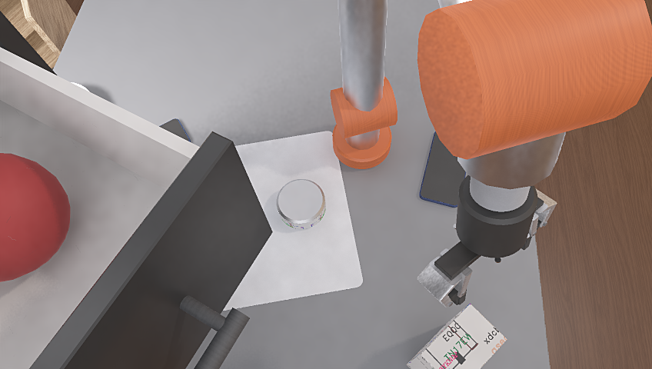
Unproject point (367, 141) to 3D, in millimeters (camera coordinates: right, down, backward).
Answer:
(72, -75, -800)

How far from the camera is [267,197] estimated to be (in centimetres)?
82.9

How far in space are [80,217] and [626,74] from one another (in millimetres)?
358

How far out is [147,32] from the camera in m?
1.02

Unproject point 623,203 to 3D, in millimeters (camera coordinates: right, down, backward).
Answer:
(1015, 64, -1553)

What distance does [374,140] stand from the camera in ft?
2.65

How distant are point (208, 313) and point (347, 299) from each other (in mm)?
529

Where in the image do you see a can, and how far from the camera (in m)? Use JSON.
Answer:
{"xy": [301, 204], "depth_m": 0.783}

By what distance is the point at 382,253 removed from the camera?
77.4 cm

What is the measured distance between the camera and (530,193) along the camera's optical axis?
33.7cm

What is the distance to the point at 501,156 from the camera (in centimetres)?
27.1

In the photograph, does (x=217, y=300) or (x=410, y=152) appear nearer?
(x=217, y=300)

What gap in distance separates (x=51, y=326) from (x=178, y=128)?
0.64 meters

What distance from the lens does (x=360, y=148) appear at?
0.82 metres

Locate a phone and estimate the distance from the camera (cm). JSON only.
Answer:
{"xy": [441, 176], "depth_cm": 82.4}

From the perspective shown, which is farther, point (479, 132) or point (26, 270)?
point (26, 270)

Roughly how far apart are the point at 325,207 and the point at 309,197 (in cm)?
4.0

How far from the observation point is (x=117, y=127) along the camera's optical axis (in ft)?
0.86

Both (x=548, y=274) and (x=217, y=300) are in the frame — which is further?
(x=548, y=274)

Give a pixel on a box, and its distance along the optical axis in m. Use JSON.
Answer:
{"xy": [460, 344], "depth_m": 0.559}
